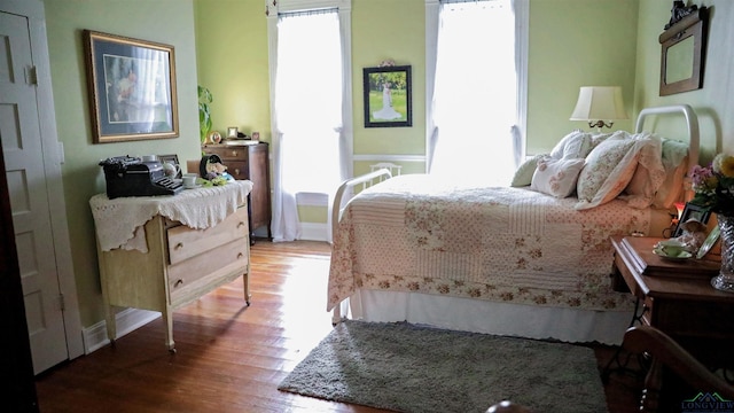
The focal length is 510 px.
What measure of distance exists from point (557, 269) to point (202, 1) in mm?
4841

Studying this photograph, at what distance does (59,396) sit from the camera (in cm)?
250

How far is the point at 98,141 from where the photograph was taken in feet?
9.96

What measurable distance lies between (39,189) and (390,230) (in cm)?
193

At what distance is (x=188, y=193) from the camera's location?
3.05 m

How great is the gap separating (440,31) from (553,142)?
1478mm

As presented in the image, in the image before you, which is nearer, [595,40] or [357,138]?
[595,40]

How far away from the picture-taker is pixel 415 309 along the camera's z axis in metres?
3.15

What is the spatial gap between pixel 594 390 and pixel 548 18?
335 centimetres

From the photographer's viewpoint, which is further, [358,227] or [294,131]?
[294,131]

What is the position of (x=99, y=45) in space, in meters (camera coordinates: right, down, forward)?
(-1.59, -0.96, 3.02)

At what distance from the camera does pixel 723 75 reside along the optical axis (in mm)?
2488

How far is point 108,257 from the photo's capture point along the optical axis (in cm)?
299

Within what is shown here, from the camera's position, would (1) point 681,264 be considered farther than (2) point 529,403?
No

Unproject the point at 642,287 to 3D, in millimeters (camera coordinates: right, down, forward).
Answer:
(983, 288, 1805)

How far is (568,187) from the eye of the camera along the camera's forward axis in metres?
3.00

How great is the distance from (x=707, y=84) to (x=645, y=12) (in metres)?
1.74

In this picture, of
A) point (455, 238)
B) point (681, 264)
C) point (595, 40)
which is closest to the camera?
point (681, 264)

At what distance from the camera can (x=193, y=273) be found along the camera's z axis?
309cm

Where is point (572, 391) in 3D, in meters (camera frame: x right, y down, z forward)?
(0.97, 0.87, 2.39)

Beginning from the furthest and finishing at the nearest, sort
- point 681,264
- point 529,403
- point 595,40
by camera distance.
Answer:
point 595,40
point 529,403
point 681,264

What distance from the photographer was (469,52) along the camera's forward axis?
4.73 m

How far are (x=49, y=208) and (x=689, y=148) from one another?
3395mm
